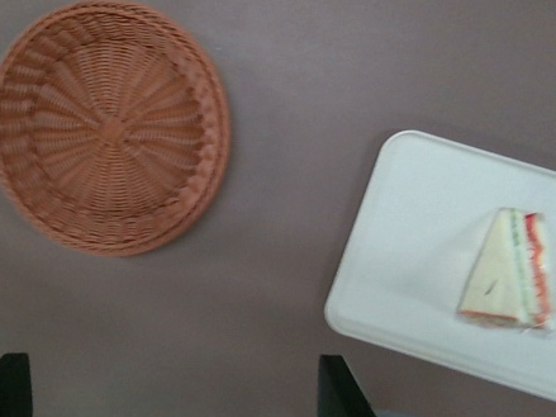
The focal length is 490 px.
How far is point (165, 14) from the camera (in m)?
0.537
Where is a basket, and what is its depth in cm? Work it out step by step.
Location: (107, 127)
Edges: (108, 1), (108, 255)
Size in pixels = 255 - 1 = 254 px
True size ≈ 29.0 cm
Depth = focal length · true size / size in pixels = 490 · 29.0 / 254 = 55.9 cm
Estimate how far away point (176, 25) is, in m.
0.537
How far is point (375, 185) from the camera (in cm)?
59.4
